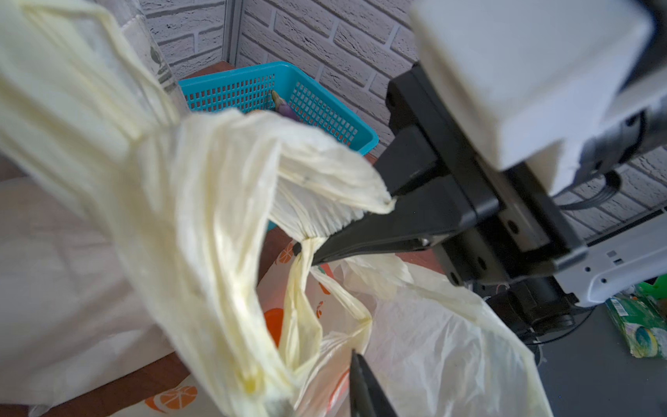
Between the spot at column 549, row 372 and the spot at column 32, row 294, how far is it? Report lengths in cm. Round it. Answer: About 67 centimetres
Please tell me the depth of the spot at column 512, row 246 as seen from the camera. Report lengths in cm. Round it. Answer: About 12 centimetres
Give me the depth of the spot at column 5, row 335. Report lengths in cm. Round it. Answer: About 13 centimetres
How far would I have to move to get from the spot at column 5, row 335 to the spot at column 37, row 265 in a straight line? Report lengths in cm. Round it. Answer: About 5 centimetres
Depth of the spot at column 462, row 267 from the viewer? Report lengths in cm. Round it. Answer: About 14 centimetres
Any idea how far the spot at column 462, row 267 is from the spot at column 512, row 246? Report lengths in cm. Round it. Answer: About 3 centimetres
